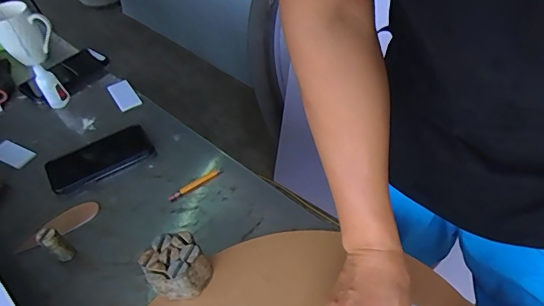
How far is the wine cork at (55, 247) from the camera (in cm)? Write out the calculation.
Edge pixels: (39, 230), (73, 257)
Actual span parallel to the image plane ~ 5.8 cm
Span in pixels = sqrt((73 - 39)**2 + (257 - 230)**2) = 43 px
Focal length ~ 420 px
Distance from the camera = focal length * actual span / span in pixels = 420 * 5.8 / 43 = 56.7 cm
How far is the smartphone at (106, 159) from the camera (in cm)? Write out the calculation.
Edge pixels: (49, 182), (149, 139)
Actual span parallel to the image plane ~ 18.0 cm
Span in pixels = sqrt((149 - 49)**2 + (182 - 139)**2) = 109 px
Distance from the camera = focal length * actual span / span in pixels = 420 * 18.0 / 109 = 69.4 cm
